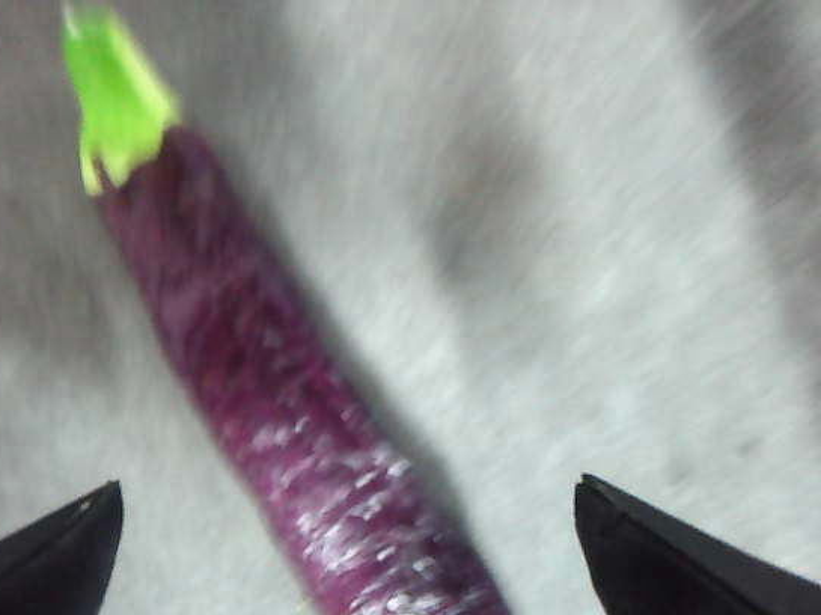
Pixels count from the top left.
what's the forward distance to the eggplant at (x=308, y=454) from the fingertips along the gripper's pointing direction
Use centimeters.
1.8 cm
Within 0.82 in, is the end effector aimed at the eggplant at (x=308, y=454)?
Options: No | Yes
Yes
